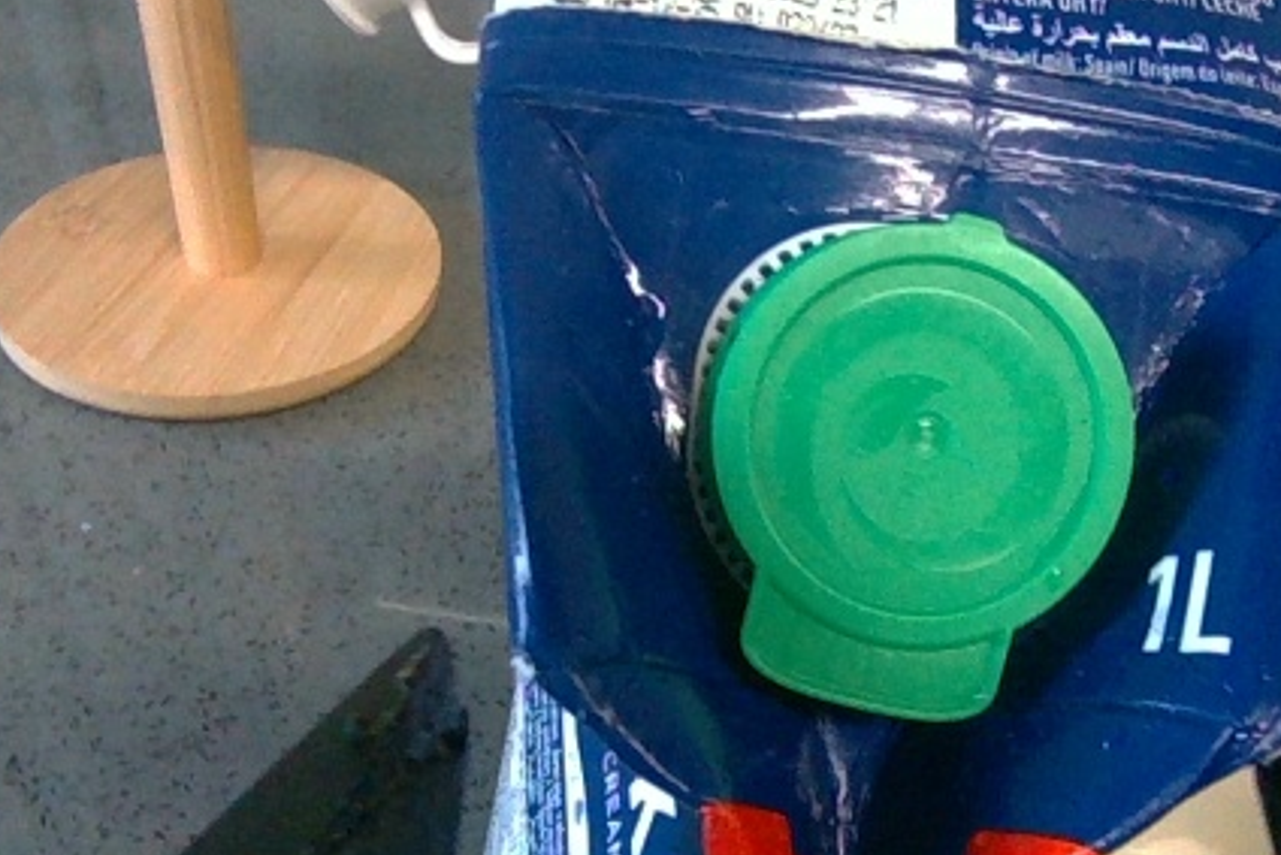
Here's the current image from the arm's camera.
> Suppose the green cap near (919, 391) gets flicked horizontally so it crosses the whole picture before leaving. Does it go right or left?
left
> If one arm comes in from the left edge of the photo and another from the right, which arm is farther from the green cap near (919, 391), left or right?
left
